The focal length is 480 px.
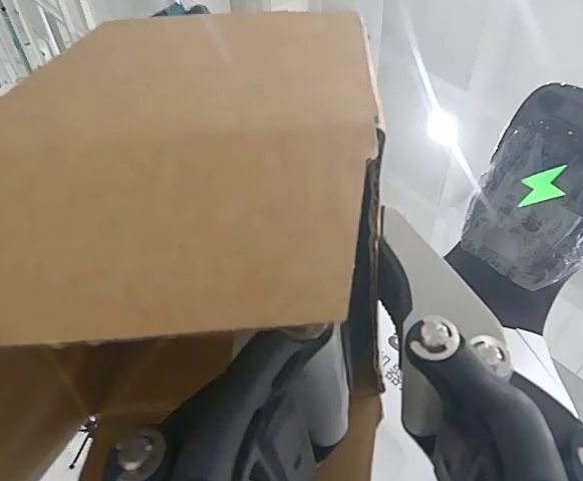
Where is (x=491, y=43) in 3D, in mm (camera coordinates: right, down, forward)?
(1939, -1935, 4350)

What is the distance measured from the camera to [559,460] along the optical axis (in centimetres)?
6.6

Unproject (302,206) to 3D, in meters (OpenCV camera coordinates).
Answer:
(0.002, -0.006, 0.087)

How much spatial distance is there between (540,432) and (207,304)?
5.4 cm

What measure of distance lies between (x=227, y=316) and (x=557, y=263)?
46.4cm

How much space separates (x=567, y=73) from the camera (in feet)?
13.063

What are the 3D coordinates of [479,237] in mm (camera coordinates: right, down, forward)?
(195, -2, 480)

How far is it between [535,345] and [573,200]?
14.8 cm

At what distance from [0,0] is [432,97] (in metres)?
5.620

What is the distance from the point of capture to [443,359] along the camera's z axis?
8.4cm

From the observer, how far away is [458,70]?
15.875ft

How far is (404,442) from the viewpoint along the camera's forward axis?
34.9 centimetres

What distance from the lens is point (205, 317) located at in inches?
2.94

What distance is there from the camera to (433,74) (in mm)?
5084

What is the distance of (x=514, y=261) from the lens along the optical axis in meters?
0.456

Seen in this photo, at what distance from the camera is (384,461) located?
13.88 inches
